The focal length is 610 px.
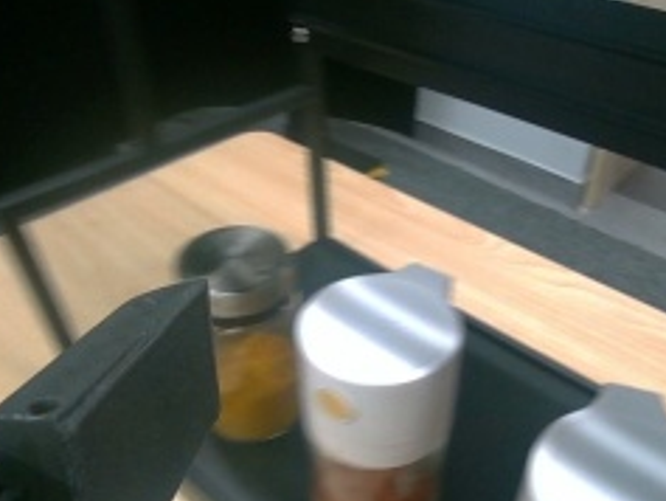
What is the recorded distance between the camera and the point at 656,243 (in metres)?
1.518

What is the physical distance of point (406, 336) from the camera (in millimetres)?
213

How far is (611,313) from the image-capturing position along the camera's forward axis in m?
0.422

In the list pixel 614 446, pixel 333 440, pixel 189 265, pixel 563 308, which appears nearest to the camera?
pixel 614 446

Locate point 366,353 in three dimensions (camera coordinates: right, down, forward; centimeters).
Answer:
(1.2, 3.5, 20.9)

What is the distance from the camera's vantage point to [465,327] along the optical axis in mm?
412

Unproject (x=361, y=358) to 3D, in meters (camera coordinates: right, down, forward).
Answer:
(0.010, 0.037, 0.207)

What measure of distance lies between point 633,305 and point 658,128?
0.229m

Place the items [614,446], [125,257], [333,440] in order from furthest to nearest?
[125,257], [333,440], [614,446]

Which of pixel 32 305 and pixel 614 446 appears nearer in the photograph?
pixel 614 446

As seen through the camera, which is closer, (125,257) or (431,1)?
(431,1)

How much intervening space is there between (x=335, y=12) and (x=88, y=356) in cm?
31.8

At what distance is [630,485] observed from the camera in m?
0.165

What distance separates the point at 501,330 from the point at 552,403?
2.92 inches

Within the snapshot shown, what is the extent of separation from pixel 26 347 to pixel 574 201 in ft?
5.099

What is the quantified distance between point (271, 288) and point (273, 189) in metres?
0.325

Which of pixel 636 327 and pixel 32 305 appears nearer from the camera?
pixel 636 327

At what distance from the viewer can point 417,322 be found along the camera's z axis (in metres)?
0.218

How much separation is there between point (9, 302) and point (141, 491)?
1.524ft

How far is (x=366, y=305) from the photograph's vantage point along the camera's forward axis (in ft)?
0.742

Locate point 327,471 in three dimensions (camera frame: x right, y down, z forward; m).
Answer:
(-0.002, 0.089, 0.246)

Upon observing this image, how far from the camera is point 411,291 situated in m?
0.232

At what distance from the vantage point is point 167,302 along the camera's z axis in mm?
89
